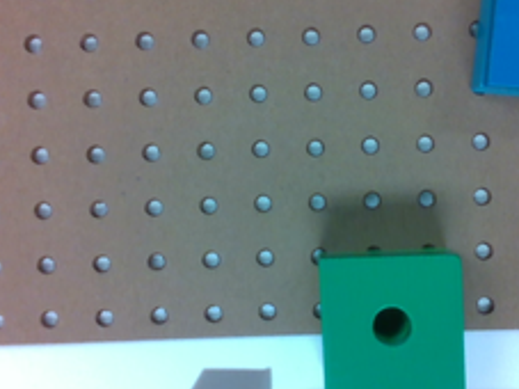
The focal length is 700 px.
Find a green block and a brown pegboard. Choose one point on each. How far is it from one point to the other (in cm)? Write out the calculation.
Green block: pixel (392, 305), depth: about 28.8 cm
Brown pegboard: pixel (339, 8), depth: about 31.2 cm
Gap in the image plane: about 13.0 cm
Depth gap = 31.2 - 28.8 = 2.4 cm
Total distance = sqrt(gap in the image plane^2 + depth gap^2) = sqrt(13.0^2 + 2.4^2) = 13.2 cm
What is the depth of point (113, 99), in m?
0.31
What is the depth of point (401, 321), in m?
0.30
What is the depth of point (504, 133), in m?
0.31
